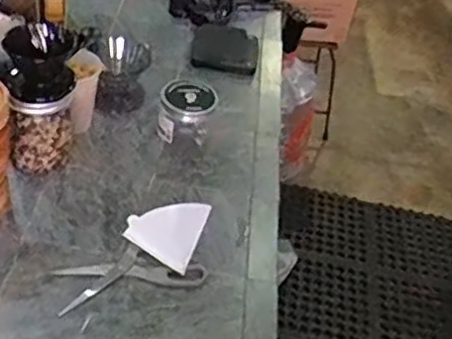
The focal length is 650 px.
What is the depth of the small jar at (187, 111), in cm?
102.6
